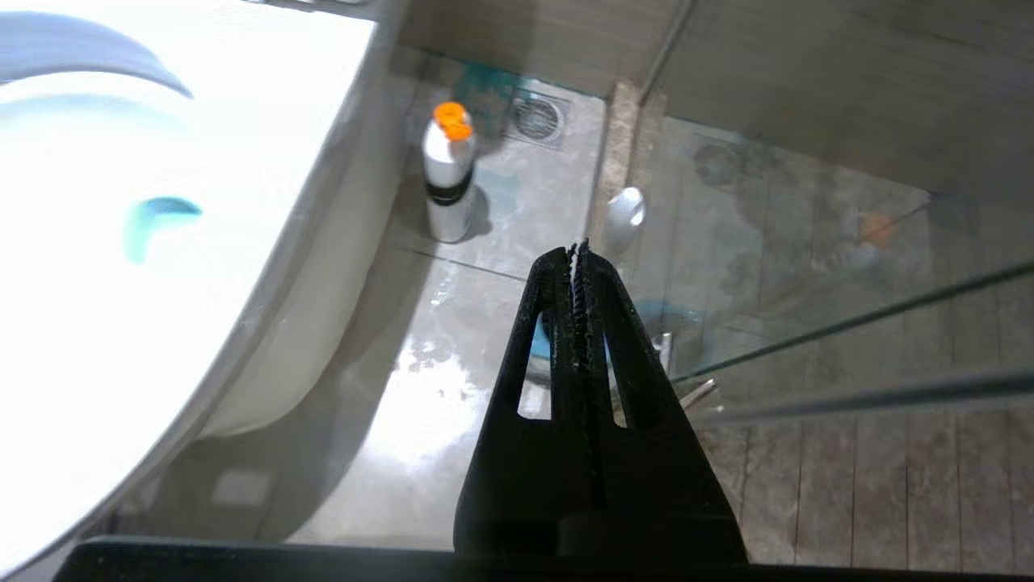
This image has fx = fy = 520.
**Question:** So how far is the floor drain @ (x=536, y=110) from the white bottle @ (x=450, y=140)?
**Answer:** Roughly 36.8 centimeters in a straight line.

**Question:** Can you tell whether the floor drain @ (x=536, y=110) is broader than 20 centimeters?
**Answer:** no

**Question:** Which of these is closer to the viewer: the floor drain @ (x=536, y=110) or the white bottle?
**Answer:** the white bottle

